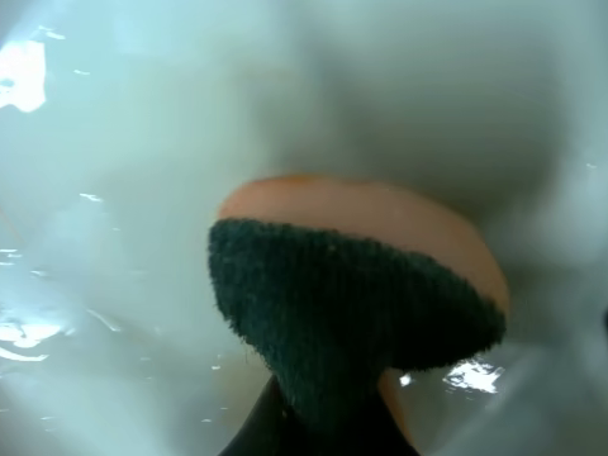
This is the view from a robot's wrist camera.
(1) Pixel (331, 145) — depth?
Solution: 3.5 inches
(2) What is the depth value of pixel (62, 218)?
Solution: 3.3 inches
(3) depth of pixel (417, 421)
Solution: 4.4 inches
(4) For this image, determine the depth of pixel (122, 177).
Solution: 3.3 inches
(5) distance camera pixel (563, 104)
Solution: 3.7 inches
(6) Estimate the distance between the camera and pixel (583, 136).
Solution: 3.8 inches
(7) Give me the range from the camera to pixel (29, 303).
Solution: 3.4 inches
(8) Estimate the real-world distance between pixel (583, 136) and pixel (122, 177).
Solution: 4.2 inches
